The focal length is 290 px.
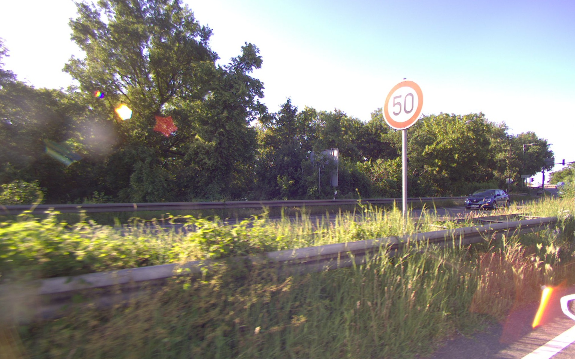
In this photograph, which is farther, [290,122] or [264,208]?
[290,122]

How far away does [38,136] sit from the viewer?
21.4 meters

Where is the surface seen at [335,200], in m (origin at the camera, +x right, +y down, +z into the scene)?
(2.72, 1.08, 17.60)

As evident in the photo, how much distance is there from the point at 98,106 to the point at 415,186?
2731 cm

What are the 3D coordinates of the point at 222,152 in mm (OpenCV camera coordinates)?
(-4731, -1983, 20724)

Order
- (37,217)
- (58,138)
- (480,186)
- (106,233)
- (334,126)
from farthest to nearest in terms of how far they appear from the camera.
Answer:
(334,126)
(480,186)
(58,138)
(106,233)
(37,217)

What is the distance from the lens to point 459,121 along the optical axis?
94.7 feet

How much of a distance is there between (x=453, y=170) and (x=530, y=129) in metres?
48.2

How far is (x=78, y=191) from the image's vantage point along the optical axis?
22.7 m

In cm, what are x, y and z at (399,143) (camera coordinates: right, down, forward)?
(1916, -652, 5168)

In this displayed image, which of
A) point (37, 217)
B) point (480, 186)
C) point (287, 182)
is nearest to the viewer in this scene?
point (37, 217)

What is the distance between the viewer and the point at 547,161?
57.7 meters

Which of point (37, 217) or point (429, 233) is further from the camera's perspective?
point (429, 233)

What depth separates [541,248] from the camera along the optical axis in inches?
202

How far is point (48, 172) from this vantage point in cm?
2309

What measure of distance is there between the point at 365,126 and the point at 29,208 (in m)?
62.9

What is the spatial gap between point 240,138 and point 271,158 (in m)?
4.03

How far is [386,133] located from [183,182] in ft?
140

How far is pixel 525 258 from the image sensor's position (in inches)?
202

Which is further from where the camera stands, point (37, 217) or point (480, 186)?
point (480, 186)

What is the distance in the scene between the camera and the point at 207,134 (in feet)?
67.7

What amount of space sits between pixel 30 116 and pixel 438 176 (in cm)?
3491

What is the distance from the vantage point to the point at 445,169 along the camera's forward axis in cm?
2910
